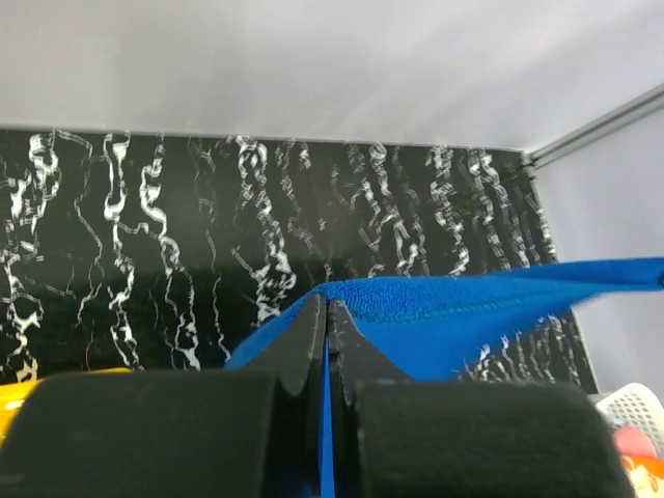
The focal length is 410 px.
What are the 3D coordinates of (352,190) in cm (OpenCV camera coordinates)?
(2.8, -9.4, 61.3)

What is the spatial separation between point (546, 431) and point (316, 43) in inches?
17.19

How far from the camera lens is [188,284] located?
470 mm

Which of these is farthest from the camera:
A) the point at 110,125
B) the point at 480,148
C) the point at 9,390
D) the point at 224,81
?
the point at 480,148

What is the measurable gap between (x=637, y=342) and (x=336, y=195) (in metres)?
0.626

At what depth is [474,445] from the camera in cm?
3.1

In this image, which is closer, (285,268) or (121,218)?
(121,218)

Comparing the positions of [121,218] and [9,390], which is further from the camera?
[121,218]

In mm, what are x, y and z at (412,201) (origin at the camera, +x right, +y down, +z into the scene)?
(129, -84, 663)

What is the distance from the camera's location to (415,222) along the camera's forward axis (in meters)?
0.654

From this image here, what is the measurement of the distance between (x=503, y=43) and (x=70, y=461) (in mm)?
549

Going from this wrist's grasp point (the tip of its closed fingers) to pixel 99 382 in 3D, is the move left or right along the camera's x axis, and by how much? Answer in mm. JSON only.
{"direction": "left", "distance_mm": 18}

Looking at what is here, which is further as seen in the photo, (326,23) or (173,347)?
(173,347)

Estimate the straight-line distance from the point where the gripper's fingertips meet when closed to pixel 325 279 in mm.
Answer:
406

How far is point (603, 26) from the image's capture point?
469mm

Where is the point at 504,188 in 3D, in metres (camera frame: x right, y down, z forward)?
(0.332, -0.125, 0.781)

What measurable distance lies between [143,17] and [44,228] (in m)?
0.241

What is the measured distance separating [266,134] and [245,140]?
0.032 m

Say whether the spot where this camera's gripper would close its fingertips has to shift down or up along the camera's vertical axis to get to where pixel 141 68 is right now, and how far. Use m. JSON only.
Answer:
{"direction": "up", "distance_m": 0.198}

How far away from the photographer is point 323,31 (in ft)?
1.277

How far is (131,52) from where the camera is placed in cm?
36.6

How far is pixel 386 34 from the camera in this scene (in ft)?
1.352

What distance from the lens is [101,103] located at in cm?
42.8

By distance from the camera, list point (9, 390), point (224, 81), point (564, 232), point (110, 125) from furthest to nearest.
point (564, 232), point (110, 125), point (224, 81), point (9, 390)

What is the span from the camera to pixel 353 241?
59.1 centimetres

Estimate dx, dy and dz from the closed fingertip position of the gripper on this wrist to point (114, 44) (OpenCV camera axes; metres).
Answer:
(-0.191, -0.203, 0.204)

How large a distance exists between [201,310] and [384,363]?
421 millimetres
